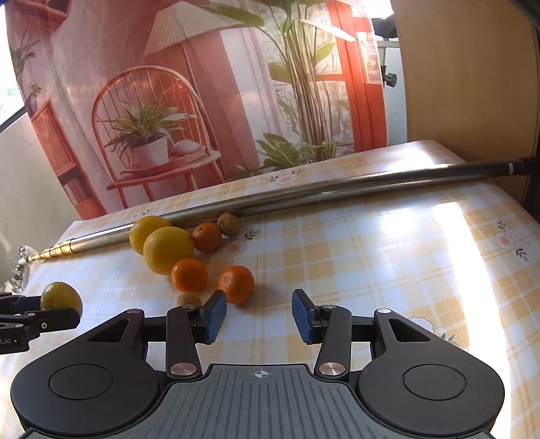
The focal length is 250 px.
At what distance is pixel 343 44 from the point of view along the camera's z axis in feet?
1.55

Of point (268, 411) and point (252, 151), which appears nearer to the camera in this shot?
point (268, 411)

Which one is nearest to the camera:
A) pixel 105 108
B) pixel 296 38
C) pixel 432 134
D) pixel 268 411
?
pixel 268 411

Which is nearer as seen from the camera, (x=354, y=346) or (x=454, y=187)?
(x=354, y=346)

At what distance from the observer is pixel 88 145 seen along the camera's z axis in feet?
2.33

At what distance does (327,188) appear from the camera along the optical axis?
1.007 feet

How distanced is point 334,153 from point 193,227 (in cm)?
49.5

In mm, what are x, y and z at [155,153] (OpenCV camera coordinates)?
(-328, -265, 733)

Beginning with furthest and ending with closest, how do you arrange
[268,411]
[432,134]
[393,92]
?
1. [393,92]
2. [432,134]
3. [268,411]

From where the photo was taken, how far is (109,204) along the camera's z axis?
870 millimetres

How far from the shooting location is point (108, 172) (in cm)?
78.5

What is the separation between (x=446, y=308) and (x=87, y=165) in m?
1.05

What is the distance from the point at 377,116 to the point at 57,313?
2.485 feet

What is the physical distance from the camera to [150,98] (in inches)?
24.01

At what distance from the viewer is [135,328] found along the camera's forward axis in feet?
0.24

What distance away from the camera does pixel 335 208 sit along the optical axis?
0.30m

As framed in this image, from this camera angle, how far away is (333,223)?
11.28 inches

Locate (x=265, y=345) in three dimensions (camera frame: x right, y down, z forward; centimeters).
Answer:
(0.6, 9.0, 19.4)

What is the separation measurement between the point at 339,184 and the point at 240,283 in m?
0.18

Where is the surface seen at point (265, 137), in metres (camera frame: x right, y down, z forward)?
(0.019, -0.281, 0.682)

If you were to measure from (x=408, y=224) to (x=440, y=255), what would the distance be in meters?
0.06

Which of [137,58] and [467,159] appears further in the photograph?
[137,58]

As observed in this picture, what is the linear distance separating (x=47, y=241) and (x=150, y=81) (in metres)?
1.06
